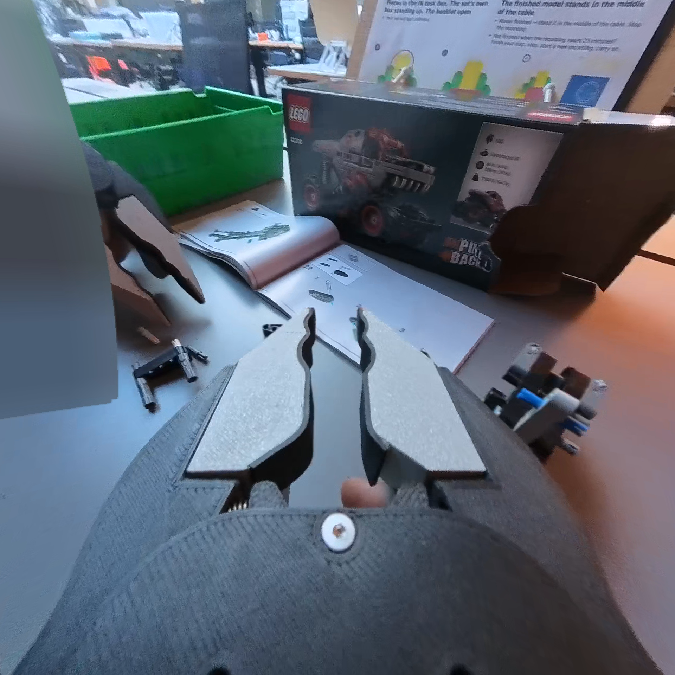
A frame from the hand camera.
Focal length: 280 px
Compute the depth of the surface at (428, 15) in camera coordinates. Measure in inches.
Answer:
The depth is 12.7 in.
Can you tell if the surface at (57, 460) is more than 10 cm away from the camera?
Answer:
Yes.
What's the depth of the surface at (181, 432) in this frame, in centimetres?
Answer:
Around 7.2 cm.
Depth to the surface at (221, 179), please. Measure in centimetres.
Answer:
About 41.5 cm.
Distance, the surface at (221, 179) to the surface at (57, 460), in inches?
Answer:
Around 15.4 in, point to point.
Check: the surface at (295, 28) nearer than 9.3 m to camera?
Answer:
Yes.
